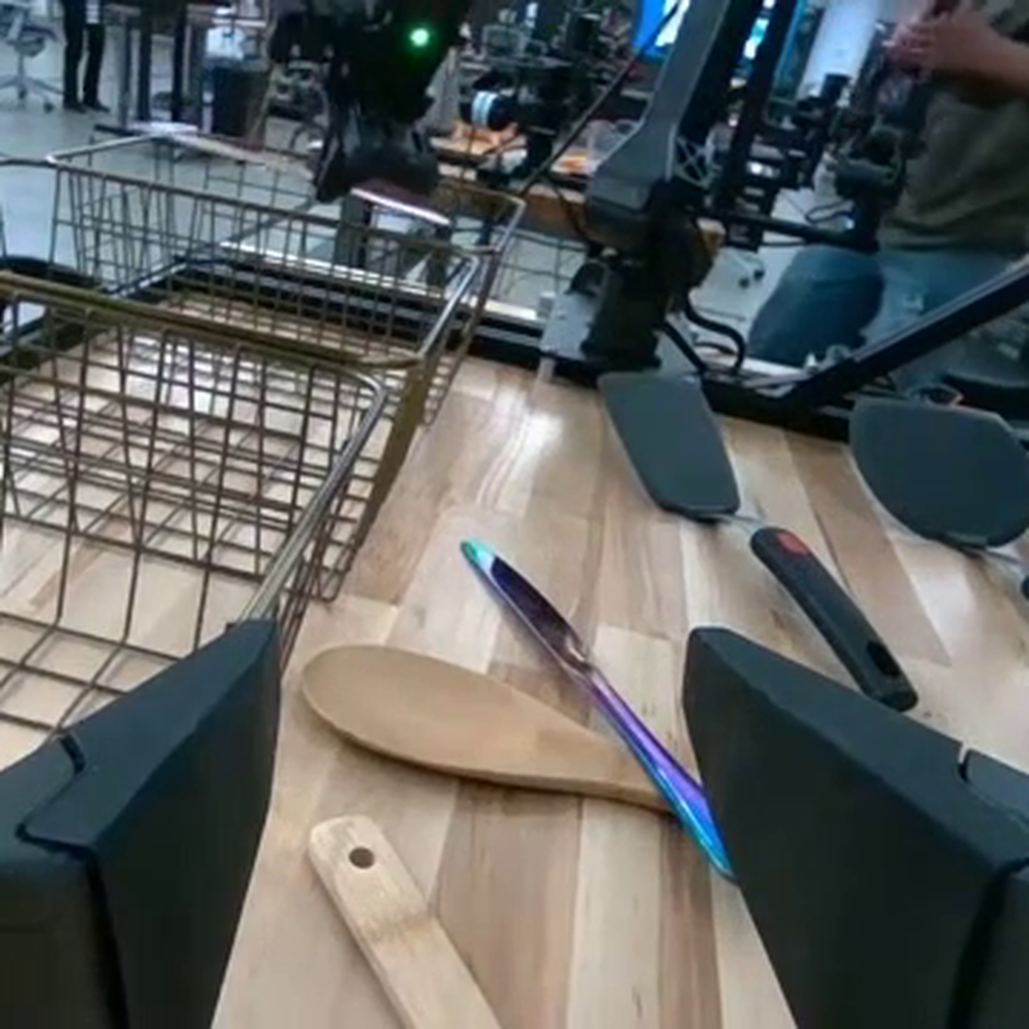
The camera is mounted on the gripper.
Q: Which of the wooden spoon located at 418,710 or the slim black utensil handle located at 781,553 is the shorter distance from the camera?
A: the wooden spoon
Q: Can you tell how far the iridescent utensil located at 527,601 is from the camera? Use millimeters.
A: 435 mm
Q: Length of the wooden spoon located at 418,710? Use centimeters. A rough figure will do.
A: 14 cm
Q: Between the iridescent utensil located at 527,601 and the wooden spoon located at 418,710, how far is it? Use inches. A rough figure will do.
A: 4 in
